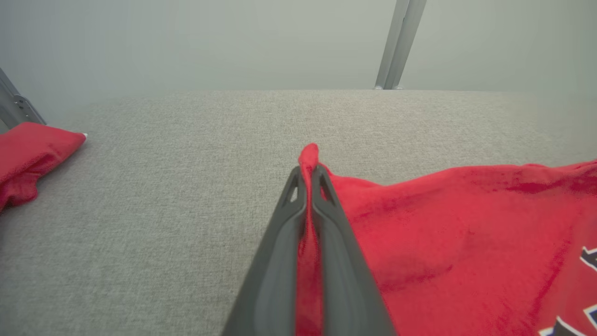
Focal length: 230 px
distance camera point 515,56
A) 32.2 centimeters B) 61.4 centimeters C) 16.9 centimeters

B)

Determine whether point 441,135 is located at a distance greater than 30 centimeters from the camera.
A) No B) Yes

A)

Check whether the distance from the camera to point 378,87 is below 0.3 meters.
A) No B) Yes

A)

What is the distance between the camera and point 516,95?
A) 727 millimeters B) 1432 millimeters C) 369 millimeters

C)

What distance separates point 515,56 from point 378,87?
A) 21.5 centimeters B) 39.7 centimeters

B)

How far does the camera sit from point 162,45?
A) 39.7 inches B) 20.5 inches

B)

